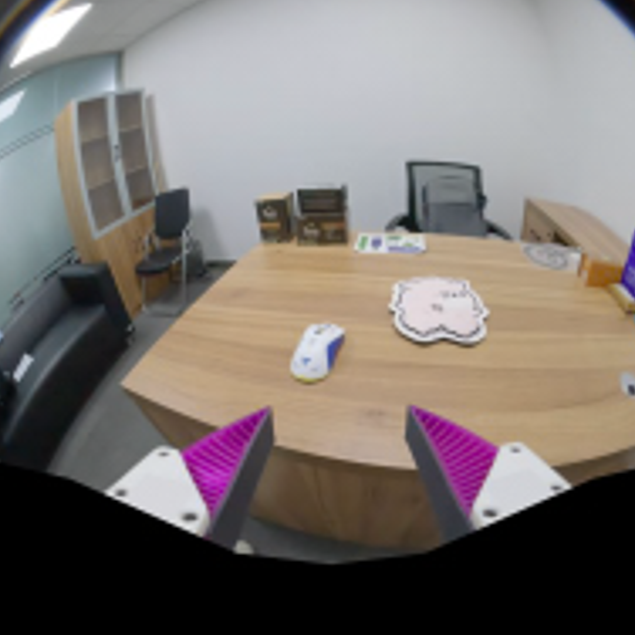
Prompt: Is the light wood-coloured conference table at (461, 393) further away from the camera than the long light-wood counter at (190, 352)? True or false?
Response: False

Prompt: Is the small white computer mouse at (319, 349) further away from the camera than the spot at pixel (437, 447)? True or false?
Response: True

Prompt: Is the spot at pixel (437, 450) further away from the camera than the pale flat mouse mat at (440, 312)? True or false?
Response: False

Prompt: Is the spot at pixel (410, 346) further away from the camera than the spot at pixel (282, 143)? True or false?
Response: False

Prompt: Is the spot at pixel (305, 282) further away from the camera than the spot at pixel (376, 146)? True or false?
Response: False

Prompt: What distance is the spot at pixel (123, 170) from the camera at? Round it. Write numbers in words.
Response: One hundred ninety centimetres

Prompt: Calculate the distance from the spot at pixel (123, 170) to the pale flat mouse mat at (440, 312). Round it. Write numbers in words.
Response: Two hundred sixty-eight centimetres

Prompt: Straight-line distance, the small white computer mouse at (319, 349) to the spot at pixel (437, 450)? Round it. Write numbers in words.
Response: Thirty-seven centimetres

